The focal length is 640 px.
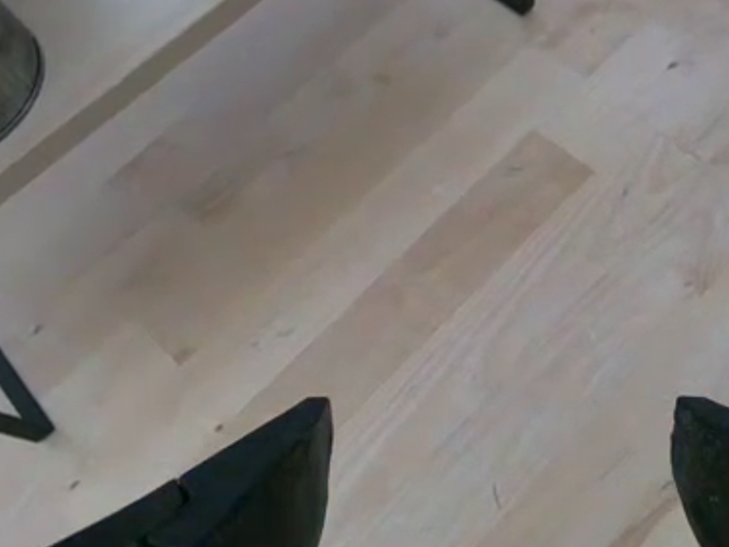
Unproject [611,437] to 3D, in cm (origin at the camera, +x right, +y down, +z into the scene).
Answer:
(12.6, 8.3, 31.0)

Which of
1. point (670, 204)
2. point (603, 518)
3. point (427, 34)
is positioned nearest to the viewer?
point (603, 518)

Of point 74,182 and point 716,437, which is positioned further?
point 74,182

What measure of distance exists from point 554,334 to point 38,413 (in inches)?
11.66

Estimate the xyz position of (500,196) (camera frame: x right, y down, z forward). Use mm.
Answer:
(82, -46, 380)

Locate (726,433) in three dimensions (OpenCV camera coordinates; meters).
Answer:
(0.049, 0.022, 0.081)

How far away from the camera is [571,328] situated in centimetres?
33.7

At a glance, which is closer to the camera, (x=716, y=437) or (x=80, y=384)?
(x=716, y=437)

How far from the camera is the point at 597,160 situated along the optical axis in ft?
1.230

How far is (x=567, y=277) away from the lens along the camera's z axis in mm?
349

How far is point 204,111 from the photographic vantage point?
0.454m

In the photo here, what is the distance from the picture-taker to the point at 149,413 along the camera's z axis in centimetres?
37.2

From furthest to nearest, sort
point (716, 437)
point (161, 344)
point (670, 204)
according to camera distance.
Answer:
point (161, 344) → point (670, 204) → point (716, 437)

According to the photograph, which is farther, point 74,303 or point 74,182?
point 74,182

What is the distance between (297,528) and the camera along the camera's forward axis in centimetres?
8.7

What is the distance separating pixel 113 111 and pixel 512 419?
0.766 feet

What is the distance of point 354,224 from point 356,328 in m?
0.067

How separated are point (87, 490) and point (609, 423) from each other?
11.13 inches

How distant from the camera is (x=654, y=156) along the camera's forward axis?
36.8cm

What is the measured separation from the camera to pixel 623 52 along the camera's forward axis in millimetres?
402

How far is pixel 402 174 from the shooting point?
40.0cm

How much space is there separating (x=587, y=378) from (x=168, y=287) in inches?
9.91

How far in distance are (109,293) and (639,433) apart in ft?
1.046
